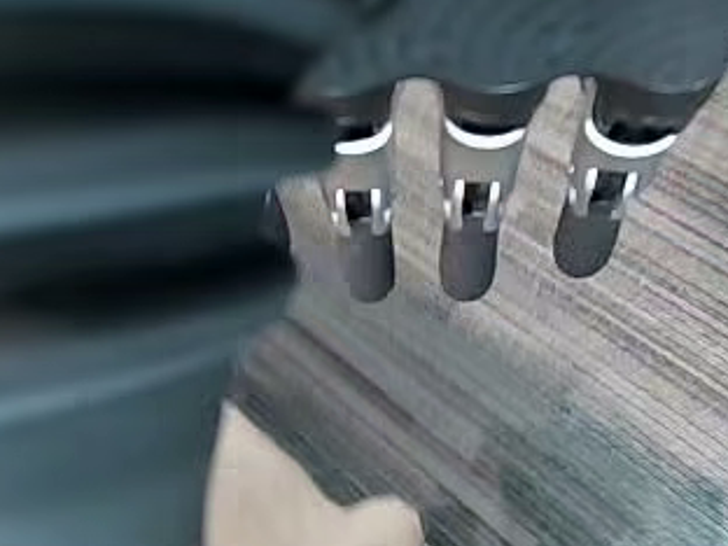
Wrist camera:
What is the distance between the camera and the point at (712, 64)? The depth of the point at (712, 64) is 97 mm.
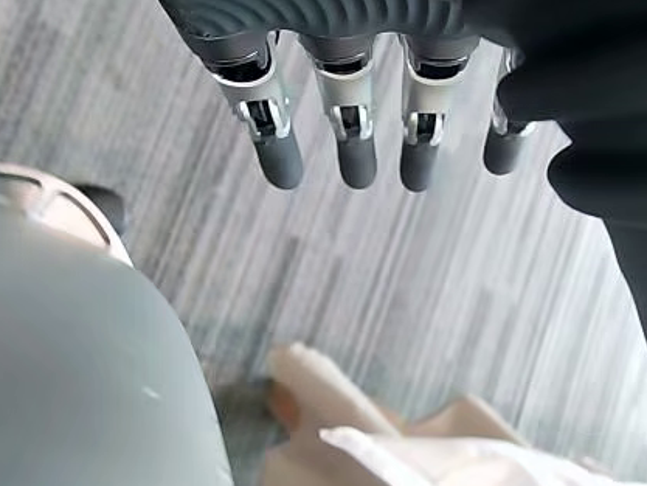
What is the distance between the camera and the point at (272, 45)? The depth of the point at (272, 45) is 129 mm.
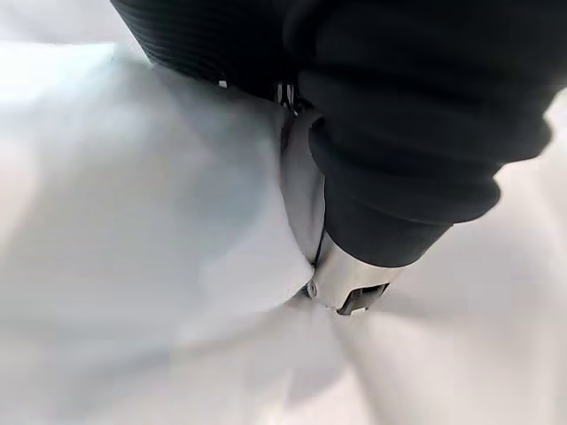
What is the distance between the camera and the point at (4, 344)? The depth of the point at (4, 344) is 132 mm.
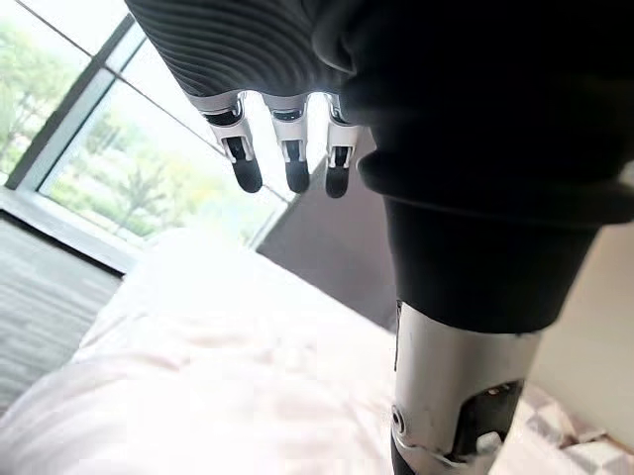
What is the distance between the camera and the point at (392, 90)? The depth of the point at (392, 90) is 59 mm.
